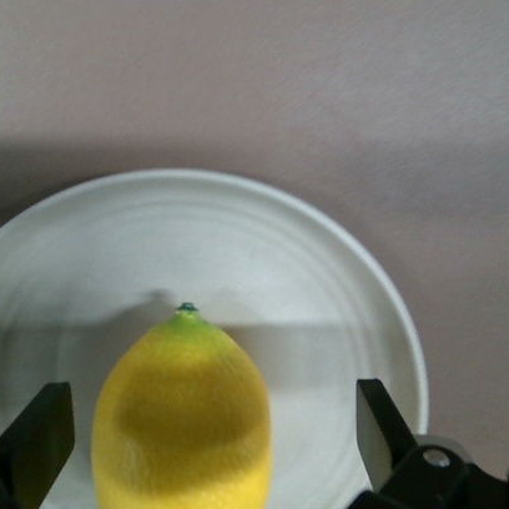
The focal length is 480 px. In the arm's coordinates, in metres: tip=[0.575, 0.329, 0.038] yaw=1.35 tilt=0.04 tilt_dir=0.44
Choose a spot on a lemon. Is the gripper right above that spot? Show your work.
Lemon: at (182, 441)
Going straight down, the gripper lands at: (215, 387)
Gap right in the picture ≈ -0.009 m
Gap up in the picture ≈ -0.002 m
Picture right, in the arm's axes = (cos(yaw), sin(yaw)) = (cos(1.35), sin(1.35)) = (0.219, 0.976)
Picture up, in the arm's axes = (-sin(yaw), cos(yaw)) = (-0.976, 0.219)
Move = gap right × picture right + gap up × picture up = -0.009 × (0.219, 0.976) + (-0.002) × (-0.976, 0.219) = (0.000, -0.009) m
Goal = tip + move = (0.575, 0.329) + (0.000, -0.009) = (0.575, 0.320) m
Distance to move = √(0.000² + (-0.009)²) = 0.009 m
Lined up (within 0.02 m)? 0.009 < 0.02, so yes
